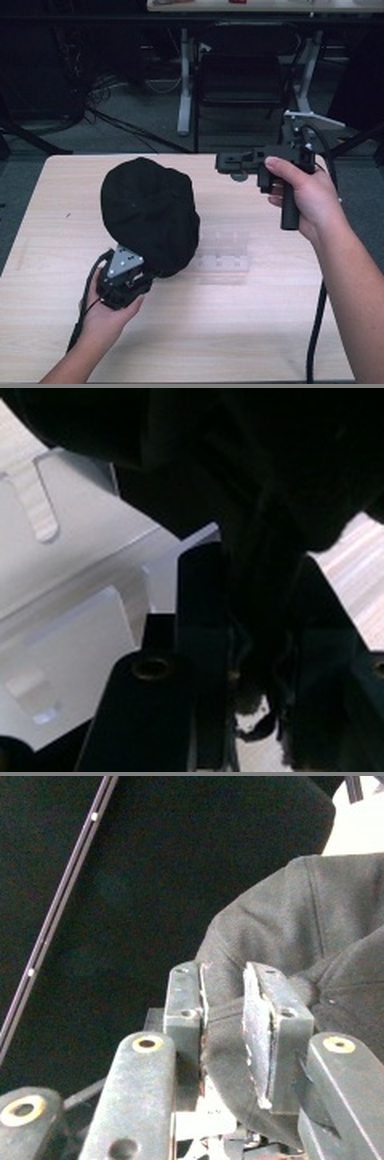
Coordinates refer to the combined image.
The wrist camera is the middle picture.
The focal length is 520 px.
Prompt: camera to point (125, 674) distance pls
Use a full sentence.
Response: The distance from the camera to point (125, 674) comes out to 73 mm.

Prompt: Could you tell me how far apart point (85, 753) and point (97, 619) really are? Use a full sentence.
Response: The vector from point (85, 753) to point (97, 619) has a length of 114 mm.

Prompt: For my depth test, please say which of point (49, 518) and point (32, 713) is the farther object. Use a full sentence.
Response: From the camera's viewpoint, the farther of point (49, 518) and point (32, 713) is point (49, 518).

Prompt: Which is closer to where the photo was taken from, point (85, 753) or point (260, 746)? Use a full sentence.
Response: Between point (85, 753) and point (260, 746), the one more in the foreground is point (85, 753).

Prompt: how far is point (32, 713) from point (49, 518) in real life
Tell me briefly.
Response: The distance separating point (49, 518) and point (32, 713) is roughly 80 mm.

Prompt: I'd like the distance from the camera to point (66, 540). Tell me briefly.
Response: The depth of point (66, 540) is 215 mm.

